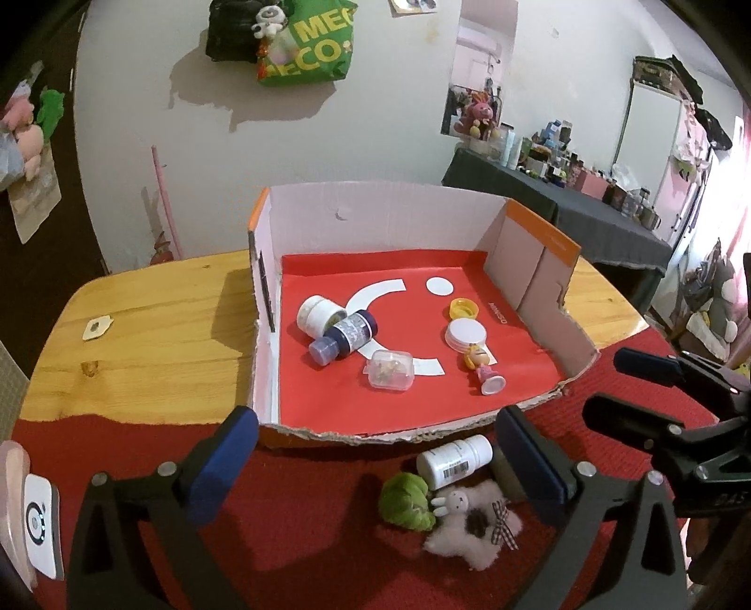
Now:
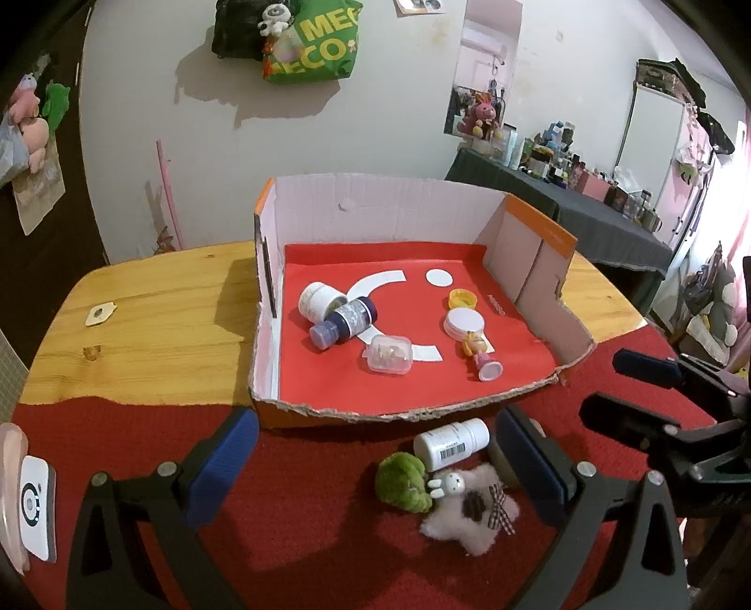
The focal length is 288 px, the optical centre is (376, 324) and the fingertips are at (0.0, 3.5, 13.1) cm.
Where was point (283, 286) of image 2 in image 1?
[280, 299]
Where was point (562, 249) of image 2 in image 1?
[564, 257]
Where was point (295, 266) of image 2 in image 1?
[293, 277]
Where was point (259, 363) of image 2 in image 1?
[258, 384]
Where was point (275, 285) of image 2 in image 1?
[273, 299]
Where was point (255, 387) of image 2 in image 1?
[255, 408]
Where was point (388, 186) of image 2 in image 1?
[385, 192]
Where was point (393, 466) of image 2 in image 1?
[396, 487]
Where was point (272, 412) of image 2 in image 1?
[273, 436]
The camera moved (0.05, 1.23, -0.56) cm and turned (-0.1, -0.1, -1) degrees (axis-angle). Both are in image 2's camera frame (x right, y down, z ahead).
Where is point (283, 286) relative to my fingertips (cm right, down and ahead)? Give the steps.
In image 1: (280, 299)
Lens distortion: small
Without the rotation = (280, 299) rotated by (0.1, 0.1, 1) degrees = (281, 297)
Disparity in y = 297 − 286 = 11 px
Pixels from centre = 297 − 324 = -27 px
Depth = (focal length × move down − pixels from centre × move ahead) ÷ disparity = (288 × 1.23 − (-27) × (-0.56)) ÷ 11 = (354.24 − 15.12) ÷ 11 = 339.12 ÷ 11 = 30.8 cm
Right of the camera ≈ -10.4 cm
Down from the camera ≈ -4.2 cm
From the fingertips = (right, down, depth) − fingertips = (-10.4, -4.2, 30.8) − (0.0, 3.5, 13.1) = (-10.4, -7.7, 17.7) cm
Between the fingers? no
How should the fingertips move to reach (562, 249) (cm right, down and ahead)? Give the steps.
In image 1: (564, 257)
Lens distortion: too large to triangulate
Estimated depth ≈ 24.5 cm
Right of the camera ≈ 19.2 cm
Down from the camera ≈ -7.7 cm
From the fingertips = (right, down, depth) − fingertips = (19.2, -7.7, 24.5) − (0.0, 3.5, 13.1) = (19.2, -11.2, 11.4) cm
Between the fingers? no
